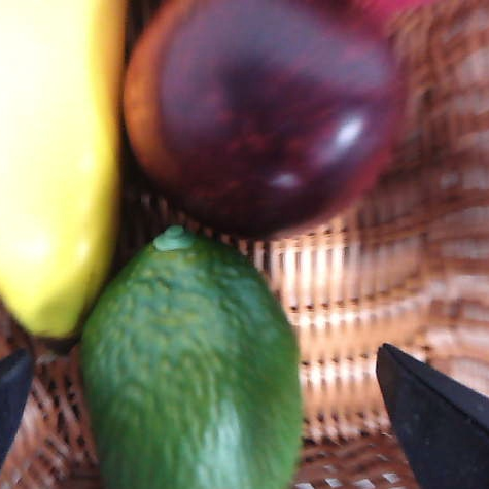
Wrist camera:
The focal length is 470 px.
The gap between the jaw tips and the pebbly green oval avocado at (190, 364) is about 2.0 cm.
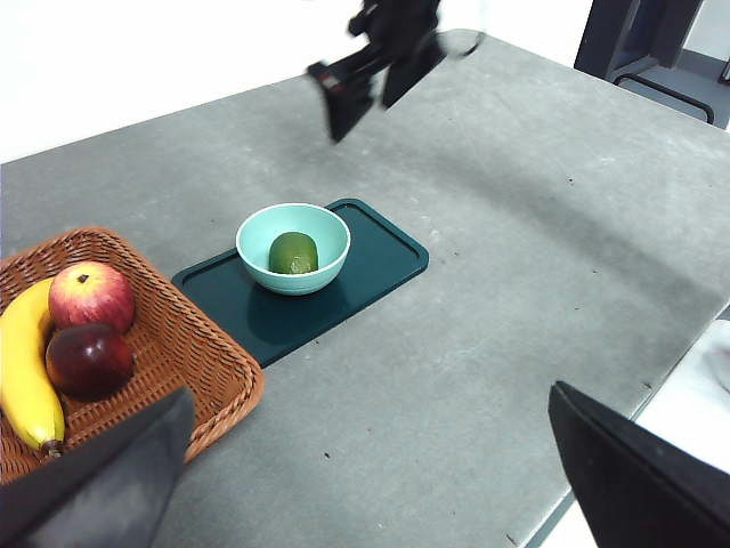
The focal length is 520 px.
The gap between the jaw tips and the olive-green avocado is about 44.1 cm.
